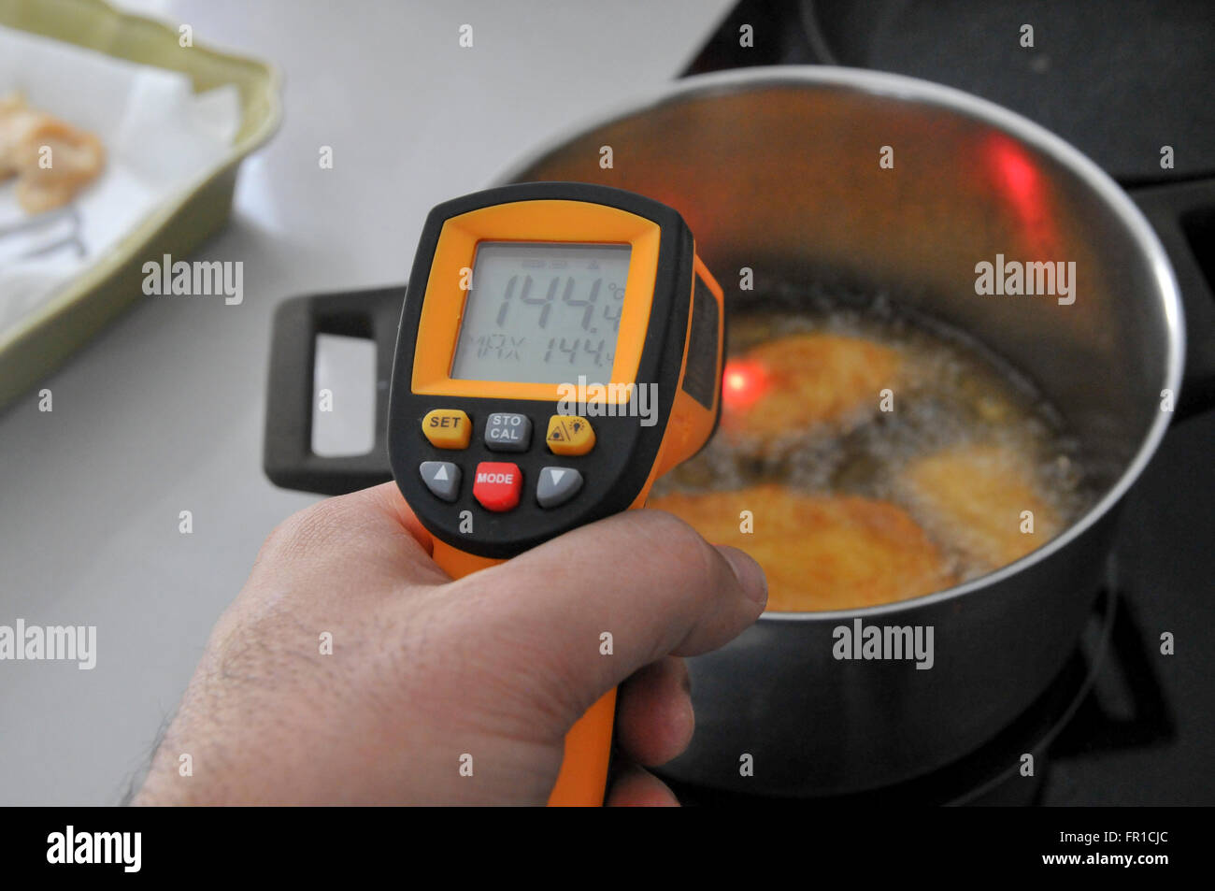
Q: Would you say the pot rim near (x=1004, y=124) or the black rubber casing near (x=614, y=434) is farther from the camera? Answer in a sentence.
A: For the pot rim near (x=1004, y=124) versus the black rubber casing near (x=614, y=434), the deeper object is the pot rim.
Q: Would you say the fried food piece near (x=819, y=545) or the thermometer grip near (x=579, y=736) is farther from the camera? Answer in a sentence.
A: For the fried food piece near (x=819, y=545) versus the thermometer grip near (x=579, y=736), the deeper object is the fried food piece.
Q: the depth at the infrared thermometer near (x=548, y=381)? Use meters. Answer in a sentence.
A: Looking through the camera, the infrared thermometer near (x=548, y=381) is about 0.309 meters away.
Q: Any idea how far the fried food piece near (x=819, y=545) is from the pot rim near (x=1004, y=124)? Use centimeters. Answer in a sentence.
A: The estimated distance from the pot rim near (x=1004, y=124) to the fried food piece near (x=819, y=545) is 12.5 centimeters.
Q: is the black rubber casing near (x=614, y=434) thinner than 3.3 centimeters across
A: Nope.
